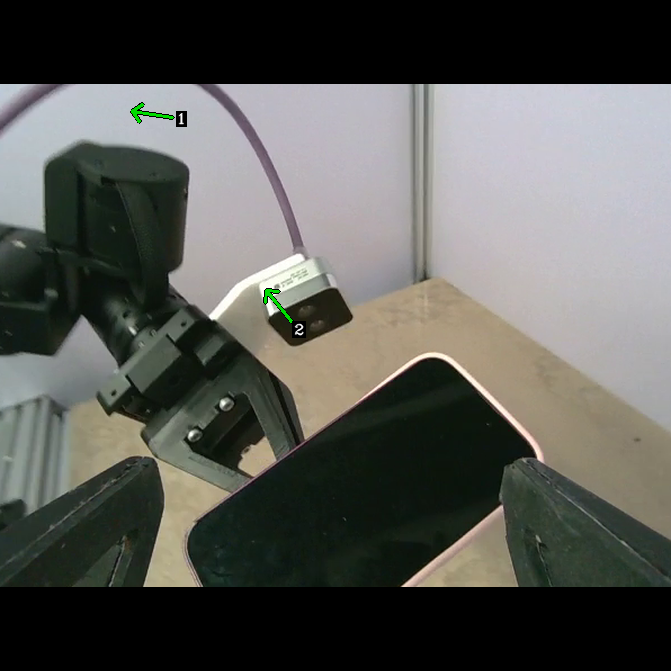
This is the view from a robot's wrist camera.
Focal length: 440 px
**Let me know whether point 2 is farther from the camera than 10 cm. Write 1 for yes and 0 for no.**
1

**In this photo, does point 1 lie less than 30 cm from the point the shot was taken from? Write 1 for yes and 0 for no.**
0

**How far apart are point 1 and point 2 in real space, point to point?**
50.0 cm

